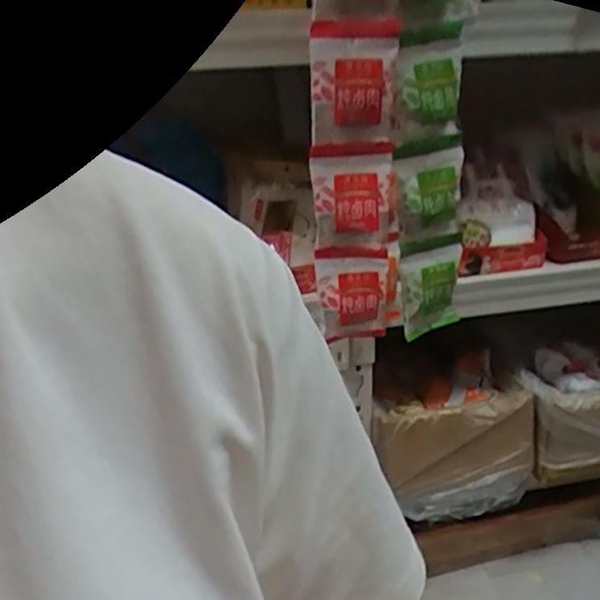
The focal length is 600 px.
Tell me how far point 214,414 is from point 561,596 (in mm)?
1130

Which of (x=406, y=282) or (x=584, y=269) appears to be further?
(x=584, y=269)

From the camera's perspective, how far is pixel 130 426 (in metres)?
0.174

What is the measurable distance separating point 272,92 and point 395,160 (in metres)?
0.457

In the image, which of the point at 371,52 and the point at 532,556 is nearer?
the point at 371,52

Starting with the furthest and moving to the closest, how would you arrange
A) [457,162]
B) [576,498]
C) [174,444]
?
[576,498] → [457,162] → [174,444]

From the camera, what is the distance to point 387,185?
26.87 inches

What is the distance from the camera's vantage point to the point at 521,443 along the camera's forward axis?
3.231ft

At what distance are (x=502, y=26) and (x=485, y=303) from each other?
42.6cm

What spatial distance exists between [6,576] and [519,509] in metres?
1.062

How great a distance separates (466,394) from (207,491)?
93.2cm

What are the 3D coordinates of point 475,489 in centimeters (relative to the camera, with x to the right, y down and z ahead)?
(29.1, 31.4, 99.3)

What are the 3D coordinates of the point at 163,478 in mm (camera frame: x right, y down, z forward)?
(-40, 53, 177)

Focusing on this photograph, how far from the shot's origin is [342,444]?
0.243 metres

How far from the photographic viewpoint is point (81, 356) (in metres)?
0.170

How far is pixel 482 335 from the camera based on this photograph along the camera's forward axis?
3.805ft

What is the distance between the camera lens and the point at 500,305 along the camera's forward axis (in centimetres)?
99.0

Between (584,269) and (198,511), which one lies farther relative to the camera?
(584,269)

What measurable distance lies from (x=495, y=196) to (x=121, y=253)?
0.841 m

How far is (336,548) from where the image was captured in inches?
10.08

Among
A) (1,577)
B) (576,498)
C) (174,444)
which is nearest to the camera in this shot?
(1,577)

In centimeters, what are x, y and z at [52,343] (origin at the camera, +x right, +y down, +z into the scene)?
(-6.8, 1.2, 16.5)

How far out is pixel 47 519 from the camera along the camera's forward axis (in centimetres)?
14.8
